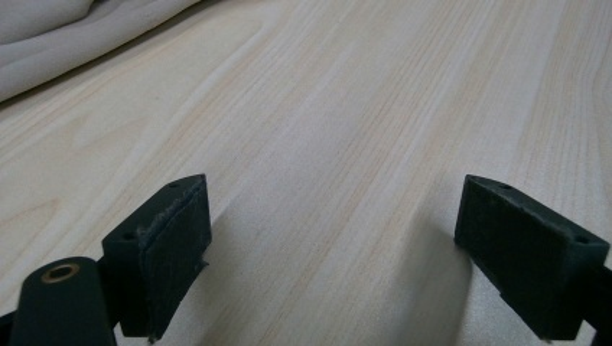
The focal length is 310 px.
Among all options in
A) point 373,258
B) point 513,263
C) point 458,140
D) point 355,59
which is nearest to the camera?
point 513,263

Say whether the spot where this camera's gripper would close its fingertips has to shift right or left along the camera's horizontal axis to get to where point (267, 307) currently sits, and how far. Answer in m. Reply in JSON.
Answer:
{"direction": "left", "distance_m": 0.021}

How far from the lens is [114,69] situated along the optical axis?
138 millimetres

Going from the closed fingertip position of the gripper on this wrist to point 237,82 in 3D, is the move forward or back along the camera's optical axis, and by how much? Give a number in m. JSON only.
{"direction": "forward", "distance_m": 0.022}

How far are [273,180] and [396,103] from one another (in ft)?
0.202

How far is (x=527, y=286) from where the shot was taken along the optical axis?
68mm

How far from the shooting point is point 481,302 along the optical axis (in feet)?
0.311

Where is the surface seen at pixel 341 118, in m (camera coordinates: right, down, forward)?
(0.014, -0.022, 0.127)

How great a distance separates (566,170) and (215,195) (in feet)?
0.427

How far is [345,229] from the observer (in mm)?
105

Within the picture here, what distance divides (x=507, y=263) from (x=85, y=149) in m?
0.143

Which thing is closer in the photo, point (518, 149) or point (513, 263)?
point (513, 263)

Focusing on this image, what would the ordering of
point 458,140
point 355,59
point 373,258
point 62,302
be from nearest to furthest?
point 62,302 < point 373,258 < point 458,140 < point 355,59

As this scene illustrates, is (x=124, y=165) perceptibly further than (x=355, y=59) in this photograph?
No

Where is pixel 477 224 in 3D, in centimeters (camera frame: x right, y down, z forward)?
(4.5, 1.3, 8.2)

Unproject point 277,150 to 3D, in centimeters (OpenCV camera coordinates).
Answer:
(-1.1, -0.9, 12.0)

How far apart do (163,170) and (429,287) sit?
0.326ft

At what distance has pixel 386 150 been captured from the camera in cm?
12.0

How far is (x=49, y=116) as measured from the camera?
0.126 metres

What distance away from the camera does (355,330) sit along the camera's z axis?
0.091 metres

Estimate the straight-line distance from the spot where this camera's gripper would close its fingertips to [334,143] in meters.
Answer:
0.021

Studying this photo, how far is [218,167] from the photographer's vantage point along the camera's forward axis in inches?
4.56

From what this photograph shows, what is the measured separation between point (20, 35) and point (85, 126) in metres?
0.053

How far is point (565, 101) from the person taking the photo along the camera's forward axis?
0.433 feet

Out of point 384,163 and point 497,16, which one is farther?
point 497,16

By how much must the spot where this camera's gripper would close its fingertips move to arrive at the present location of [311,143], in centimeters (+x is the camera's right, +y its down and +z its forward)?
(-0.8, -1.9, 0.8)
